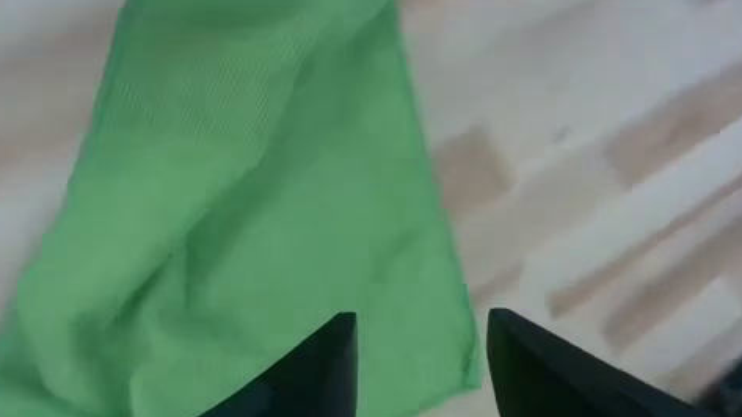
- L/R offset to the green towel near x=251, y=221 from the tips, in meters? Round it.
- 0.08 meters to the left
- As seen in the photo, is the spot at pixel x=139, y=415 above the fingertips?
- no
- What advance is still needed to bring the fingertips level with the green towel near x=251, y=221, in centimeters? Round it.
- 18 centimeters
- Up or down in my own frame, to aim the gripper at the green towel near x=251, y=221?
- down
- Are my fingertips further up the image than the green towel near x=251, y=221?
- no
